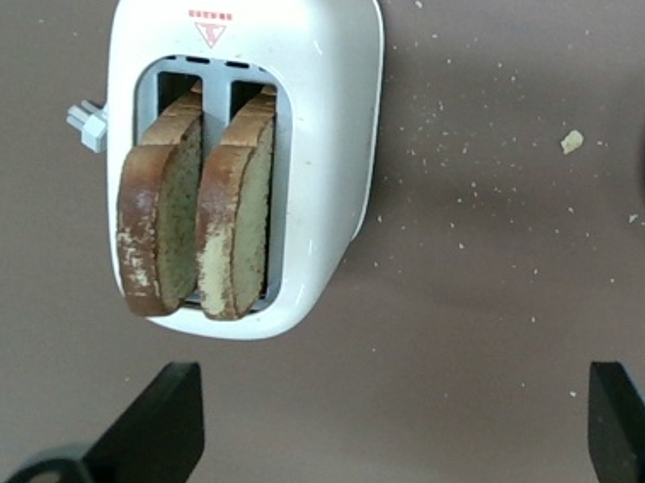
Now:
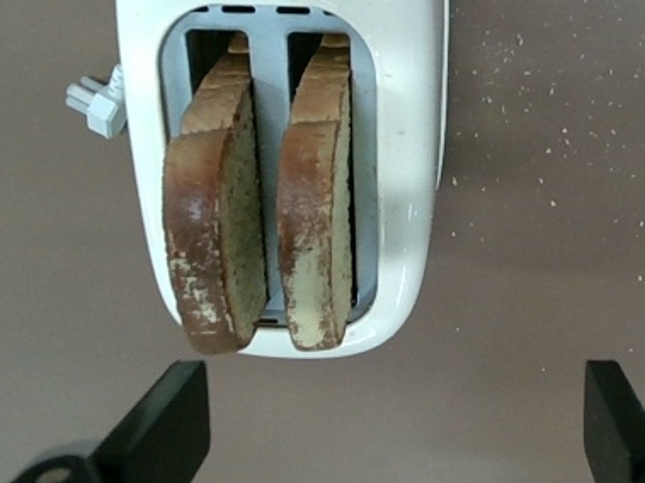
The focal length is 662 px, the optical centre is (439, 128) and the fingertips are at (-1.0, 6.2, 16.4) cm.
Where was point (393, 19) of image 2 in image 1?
[309, 78]
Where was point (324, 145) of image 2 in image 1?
[238, 161]
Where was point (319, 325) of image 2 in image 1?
[221, 296]
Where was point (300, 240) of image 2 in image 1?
[211, 227]
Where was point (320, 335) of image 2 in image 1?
[222, 305]
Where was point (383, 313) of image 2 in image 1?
[285, 305]
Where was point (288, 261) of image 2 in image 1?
[202, 242]
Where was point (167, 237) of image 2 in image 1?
[118, 216]
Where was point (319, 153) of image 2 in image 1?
[233, 167]
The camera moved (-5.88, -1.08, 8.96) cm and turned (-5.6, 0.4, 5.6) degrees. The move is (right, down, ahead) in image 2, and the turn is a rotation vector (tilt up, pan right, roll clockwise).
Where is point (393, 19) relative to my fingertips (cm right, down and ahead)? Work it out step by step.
Match in image 1: (309, 78)
Lens distortion: small
With the camera's turn undone = (309, 78) rotated by (5.6, -0.4, -5.6) degrees = (295, 26)
Parallax in x = 295 - 393 = -98 px
Pixels from centre = 295 - 439 = -144 px
Depth = (focal length * move right - pixels from centre * move ahead) / parallax = (662 * (-5.88) - (-144) * 8.96) / (-98) = (-3892.56 - (-1290.24)) / (-98) = -2602.32 / (-98) = 26.6 cm
Right of the camera = (x - centre x) * depth / focal length = (393 - 439) * 26.6 / 662 = -1.8 cm
Down from the camera = (y - centre y) * depth / focal length = (19 - 128) * 26.6 / 662 = -4.4 cm
From the fingertips = (right, down, depth) - fingertips = (-1.8, -4.4, 26.6) - (-1.0, 6.2, 16.4) = (-0.8, -10.6, 10.2) cm
Would the fingertips close on that exact spot? no
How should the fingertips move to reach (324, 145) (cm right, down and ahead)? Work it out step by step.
Match in image 1: (238, 161)
Lens distortion: small
With the camera's turn undone = (238, 161) rotated by (5.6, -0.4, -5.6) degrees = (234, 116)
Parallax in x = 234 - 324 = -90 px
Pixels from centre = 234 - 439 = -205 px
Depth = (focal length * move right - pixels from centre * move ahead) / parallax = (662 * (-5.88) - (-205) * 8.96) / (-90) = (-3892.56 - (-1836.8)) / (-90) = -2055.76 / (-90) = 22.8 cm
Right of the camera = (x - centre x) * depth / focal length = (324 - 439) * 22.8 / 662 = -4.0 cm
Down from the camera = (y - centre y) * depth / focal length = (145 - 128) * 22.8 / 662 = 0.6 cm
From the fingertips = (right, down, depth) - fingertips = (-4.0, 0.6, 22.8) - (-1.0, 6.2, 16.4) = (-3.0, -5.6, 6.4) cm
Would the fingertips close on that exact spot? no
